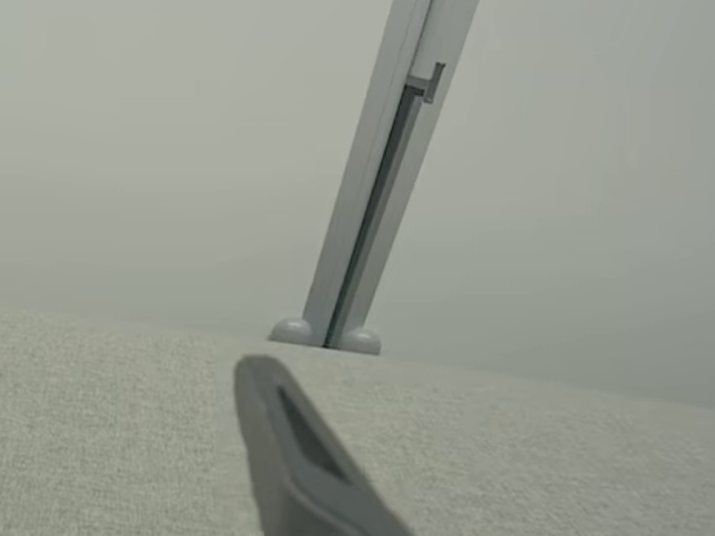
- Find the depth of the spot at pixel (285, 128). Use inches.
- 28.5 in, roughly.
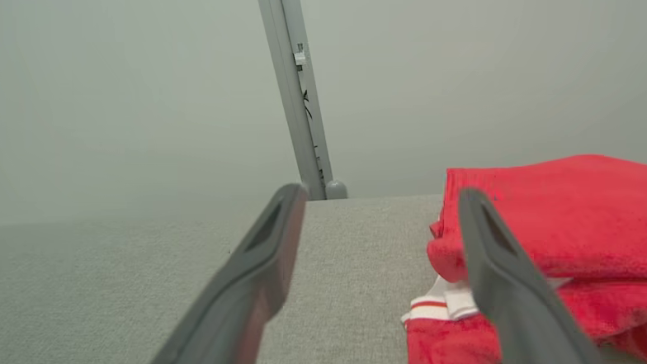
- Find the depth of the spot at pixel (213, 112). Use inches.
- 31.2 in, roughly.
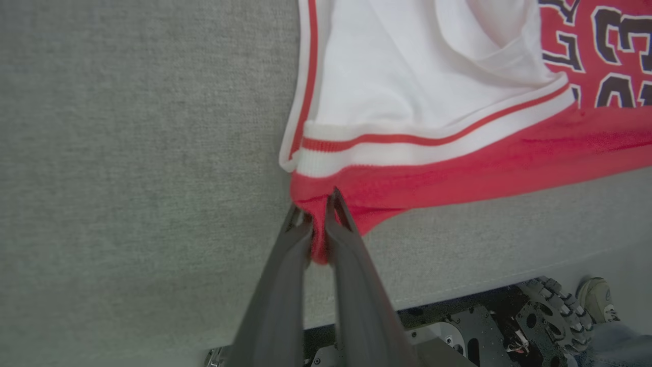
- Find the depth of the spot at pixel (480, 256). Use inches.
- 6.2 in, roughly.
